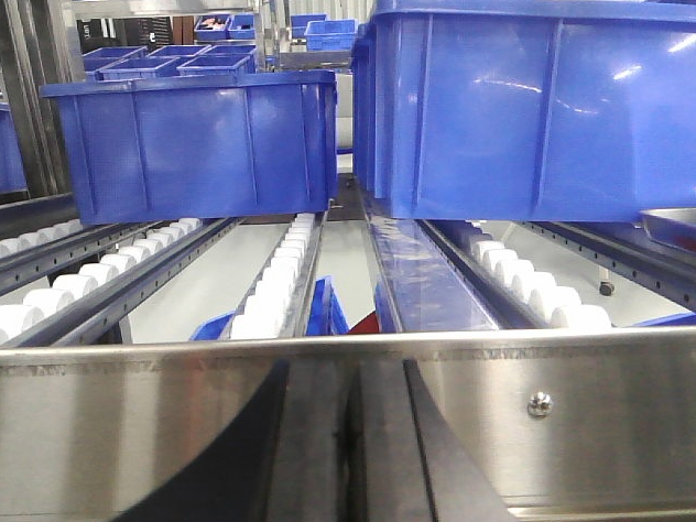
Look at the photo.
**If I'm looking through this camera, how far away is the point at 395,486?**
8 centimetres.

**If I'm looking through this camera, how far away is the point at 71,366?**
19 centimetres.

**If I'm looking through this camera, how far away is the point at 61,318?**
36 centimetres.

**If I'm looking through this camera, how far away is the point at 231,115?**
61 centimetres.

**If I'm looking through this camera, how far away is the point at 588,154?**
46 centimetres.

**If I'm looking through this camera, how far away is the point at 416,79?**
43 centimetres.

